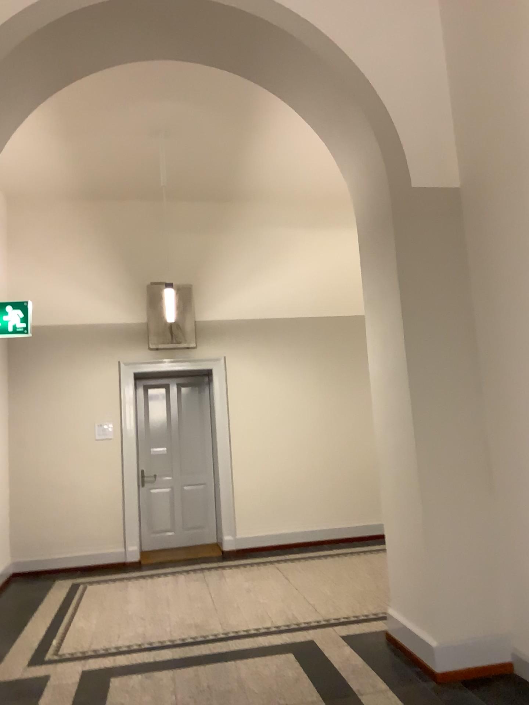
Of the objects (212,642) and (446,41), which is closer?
(446,41)

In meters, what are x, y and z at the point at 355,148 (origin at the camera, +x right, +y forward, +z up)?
(0.63, 4.14, 1.42)

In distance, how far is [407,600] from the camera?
386cm

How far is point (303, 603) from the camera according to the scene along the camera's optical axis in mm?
4961

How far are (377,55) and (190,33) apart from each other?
4.25ft

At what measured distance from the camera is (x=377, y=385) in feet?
13.0

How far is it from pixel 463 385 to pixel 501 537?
95cm

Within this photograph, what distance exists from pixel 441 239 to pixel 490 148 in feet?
2.01

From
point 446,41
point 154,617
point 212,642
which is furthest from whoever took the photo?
point 154,617

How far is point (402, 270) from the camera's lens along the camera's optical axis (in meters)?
3.78

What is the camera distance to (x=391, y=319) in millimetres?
3828

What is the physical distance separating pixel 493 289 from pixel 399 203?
0.81m

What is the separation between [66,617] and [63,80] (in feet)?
13.6

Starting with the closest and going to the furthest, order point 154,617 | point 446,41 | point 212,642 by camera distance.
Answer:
1. point 446,41
2. point 212,642
3. point 154,617

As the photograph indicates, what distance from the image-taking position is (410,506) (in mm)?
3832

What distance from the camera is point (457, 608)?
138 inches

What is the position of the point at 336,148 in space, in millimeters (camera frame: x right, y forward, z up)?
(521, 4352, 1489)

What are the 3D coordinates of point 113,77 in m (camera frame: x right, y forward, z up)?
(-1.23, 4.75, 2.20)

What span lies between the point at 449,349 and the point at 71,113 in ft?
11.7

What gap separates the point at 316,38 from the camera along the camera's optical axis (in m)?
3.87

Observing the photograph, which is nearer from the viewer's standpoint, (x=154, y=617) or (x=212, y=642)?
(x=212, y=642)

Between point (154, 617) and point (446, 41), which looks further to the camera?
point (154, 617)

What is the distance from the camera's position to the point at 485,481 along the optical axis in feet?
12.1
